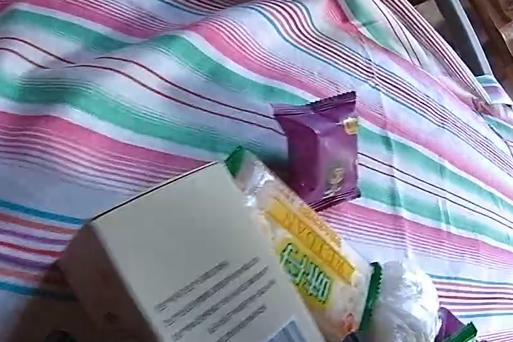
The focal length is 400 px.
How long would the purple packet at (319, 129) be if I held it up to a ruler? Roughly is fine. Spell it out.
six centimetres
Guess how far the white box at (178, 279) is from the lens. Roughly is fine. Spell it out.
eleven centimetres
